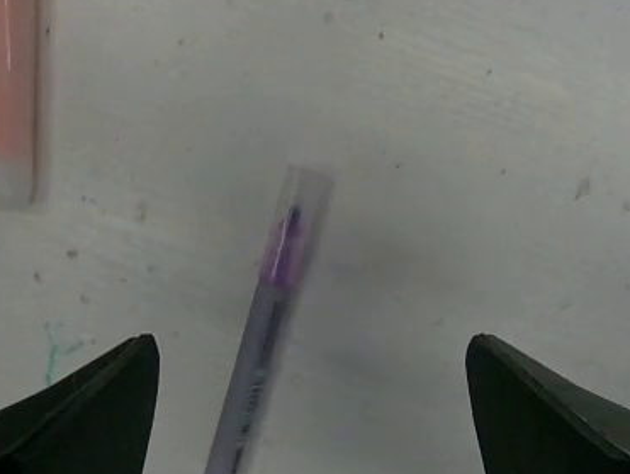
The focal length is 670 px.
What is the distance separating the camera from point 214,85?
0.217 metres

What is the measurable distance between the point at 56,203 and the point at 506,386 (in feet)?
0.549

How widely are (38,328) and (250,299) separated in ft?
0.253

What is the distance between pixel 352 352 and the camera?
8.92 inches

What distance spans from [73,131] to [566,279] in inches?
6.67

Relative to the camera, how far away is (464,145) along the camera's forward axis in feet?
0.699

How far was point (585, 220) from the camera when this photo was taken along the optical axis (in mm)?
213

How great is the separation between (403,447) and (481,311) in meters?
0.055

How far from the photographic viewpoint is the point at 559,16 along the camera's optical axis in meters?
0.204

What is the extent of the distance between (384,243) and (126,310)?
0.301 feet

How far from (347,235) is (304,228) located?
14 mm

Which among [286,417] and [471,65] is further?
[286,417]

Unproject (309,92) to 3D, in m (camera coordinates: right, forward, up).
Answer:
(-0.002, 0.214, 0.046)

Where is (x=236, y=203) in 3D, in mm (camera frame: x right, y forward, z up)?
(-26, 222, 11)

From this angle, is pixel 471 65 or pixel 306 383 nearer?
pixel 471 65

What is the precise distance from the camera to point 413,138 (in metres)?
0.214

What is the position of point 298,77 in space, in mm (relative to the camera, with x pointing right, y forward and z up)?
(-5, 214, 51)

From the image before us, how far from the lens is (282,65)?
0.214 m

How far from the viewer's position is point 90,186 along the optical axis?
0.225 meters

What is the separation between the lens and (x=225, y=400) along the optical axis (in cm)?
23.3
